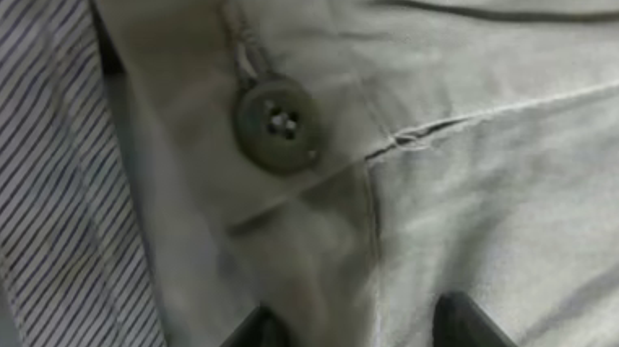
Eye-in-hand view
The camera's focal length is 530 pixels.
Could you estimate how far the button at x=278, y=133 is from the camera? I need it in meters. Maybe 0.092 m.
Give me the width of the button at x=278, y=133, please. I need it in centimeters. It's about 1.5 cm across.
